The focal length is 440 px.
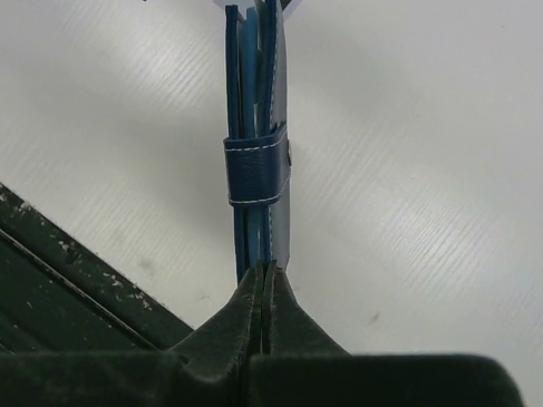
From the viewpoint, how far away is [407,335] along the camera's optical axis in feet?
1.03

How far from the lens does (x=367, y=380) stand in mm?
32

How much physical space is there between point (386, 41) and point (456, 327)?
21.7 cm

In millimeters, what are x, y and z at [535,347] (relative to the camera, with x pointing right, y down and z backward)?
(193, 105, -308)

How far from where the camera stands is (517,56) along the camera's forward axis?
0.32m

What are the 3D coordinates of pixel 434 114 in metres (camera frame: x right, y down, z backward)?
(0.121, -0.066, -0.322)

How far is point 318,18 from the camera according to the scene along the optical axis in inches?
13.04

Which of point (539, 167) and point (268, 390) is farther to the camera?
point (539, 167)

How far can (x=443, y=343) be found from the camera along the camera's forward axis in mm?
311

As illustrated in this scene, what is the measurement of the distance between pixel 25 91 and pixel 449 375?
0.38m

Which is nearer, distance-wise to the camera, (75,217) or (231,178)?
(231,178)

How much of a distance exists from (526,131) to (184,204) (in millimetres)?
259

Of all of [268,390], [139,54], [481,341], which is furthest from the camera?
[139,54]

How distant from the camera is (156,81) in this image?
1.098 feet

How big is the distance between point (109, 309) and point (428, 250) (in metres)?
0.24

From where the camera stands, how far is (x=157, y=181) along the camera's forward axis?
33.0 cm

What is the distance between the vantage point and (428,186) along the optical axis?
31.9 centimetres

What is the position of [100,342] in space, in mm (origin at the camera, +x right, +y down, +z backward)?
(-128, 104, -326)

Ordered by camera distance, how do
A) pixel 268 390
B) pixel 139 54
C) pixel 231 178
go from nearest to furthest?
1. pixel 268 390
2. pixel 231 178
3. pixel 139 54

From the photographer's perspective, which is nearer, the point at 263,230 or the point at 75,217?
the point at 263,230

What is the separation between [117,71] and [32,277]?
0.17 m

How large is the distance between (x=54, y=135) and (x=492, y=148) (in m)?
0.33

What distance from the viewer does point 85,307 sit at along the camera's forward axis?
32.9 cm
